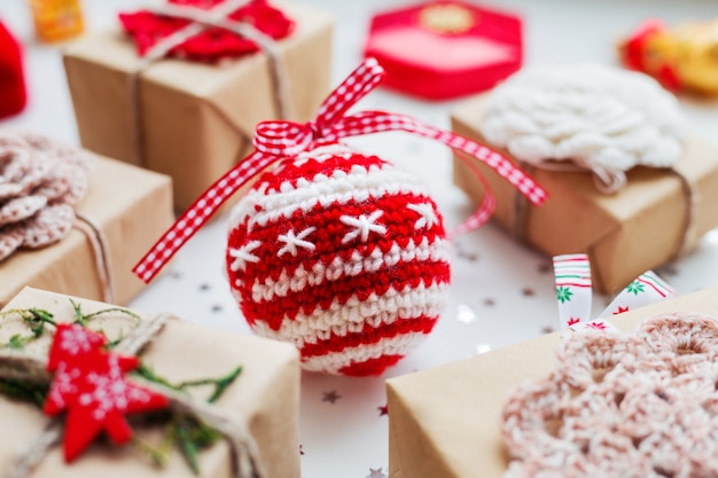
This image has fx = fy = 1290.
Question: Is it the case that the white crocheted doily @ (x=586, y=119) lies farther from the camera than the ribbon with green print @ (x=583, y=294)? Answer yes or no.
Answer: yes

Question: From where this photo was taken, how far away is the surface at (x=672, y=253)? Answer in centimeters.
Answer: roughly 48.0 cm

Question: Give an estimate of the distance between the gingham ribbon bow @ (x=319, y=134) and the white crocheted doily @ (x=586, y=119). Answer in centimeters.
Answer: roughly 10.2 cm

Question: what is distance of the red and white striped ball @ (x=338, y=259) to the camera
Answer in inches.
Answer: roughly 15.4 in

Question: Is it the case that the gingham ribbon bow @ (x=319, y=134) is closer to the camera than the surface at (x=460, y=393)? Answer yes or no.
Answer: no

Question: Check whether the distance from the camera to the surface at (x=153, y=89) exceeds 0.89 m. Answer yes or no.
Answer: no

